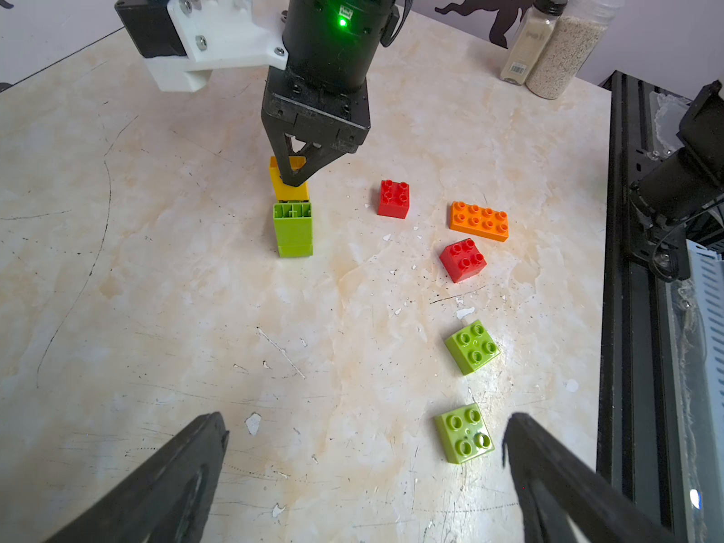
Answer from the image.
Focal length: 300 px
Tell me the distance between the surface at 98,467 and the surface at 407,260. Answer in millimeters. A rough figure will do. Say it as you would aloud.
two hundred eighty-four millimetres

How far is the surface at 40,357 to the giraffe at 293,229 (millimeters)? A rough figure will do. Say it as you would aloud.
two hundred twelve millimetres

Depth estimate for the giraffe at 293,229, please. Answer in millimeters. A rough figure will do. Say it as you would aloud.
two hundred fifty-nine millimetres

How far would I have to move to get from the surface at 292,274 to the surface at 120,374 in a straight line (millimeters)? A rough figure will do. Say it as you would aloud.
one hundred fifty millimetres

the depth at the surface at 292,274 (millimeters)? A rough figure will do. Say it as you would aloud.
two hundred eighty-nine millimetres

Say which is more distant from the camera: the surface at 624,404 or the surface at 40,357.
the surface at 624,404

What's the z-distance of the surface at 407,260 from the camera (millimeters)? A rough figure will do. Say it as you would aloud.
three hundred fourteen millimetres

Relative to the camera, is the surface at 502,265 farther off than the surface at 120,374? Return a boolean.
true

